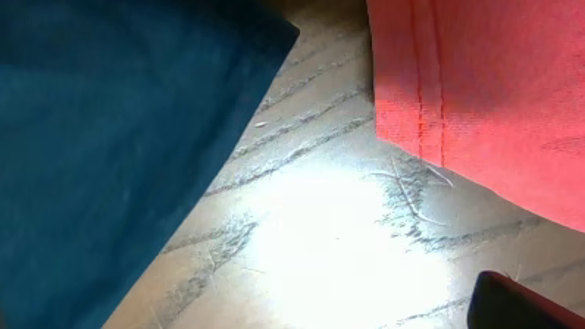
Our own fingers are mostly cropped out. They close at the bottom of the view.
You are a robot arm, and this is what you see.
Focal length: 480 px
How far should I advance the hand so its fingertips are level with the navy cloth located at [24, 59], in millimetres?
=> 90 millimetres
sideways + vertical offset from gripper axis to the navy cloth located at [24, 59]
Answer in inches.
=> 2.9 inches left, 1.1 inches up
